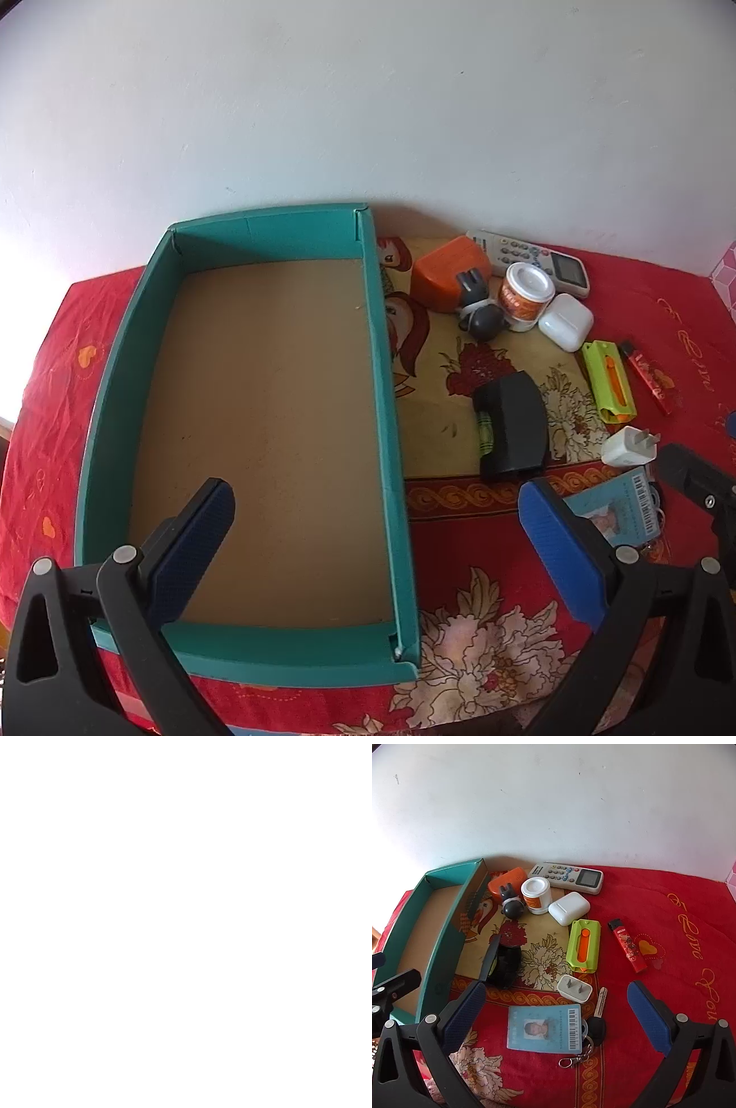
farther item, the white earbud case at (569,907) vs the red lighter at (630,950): The white earbud case
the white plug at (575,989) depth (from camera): 17 centimeters
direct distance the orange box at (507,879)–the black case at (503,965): 14 centimeters
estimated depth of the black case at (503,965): 23 centimeters
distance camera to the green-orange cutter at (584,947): 22 centimeters
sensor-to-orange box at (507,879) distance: 28 centimeters
